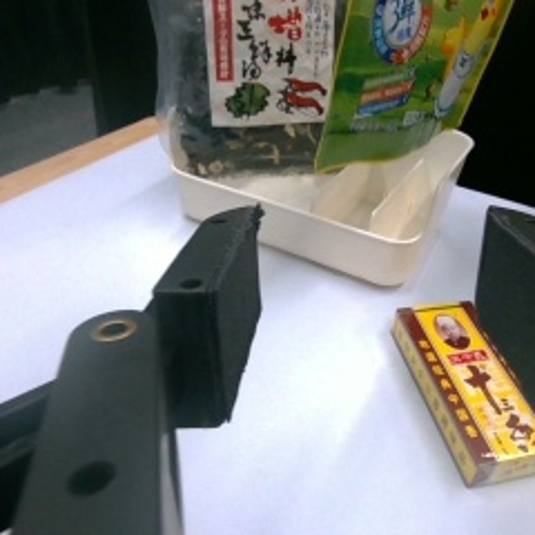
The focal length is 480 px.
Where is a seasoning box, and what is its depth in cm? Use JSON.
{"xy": [500, 446], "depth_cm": 25.3}
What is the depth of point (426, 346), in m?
0.31
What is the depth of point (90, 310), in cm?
32.7
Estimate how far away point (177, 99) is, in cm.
36.9
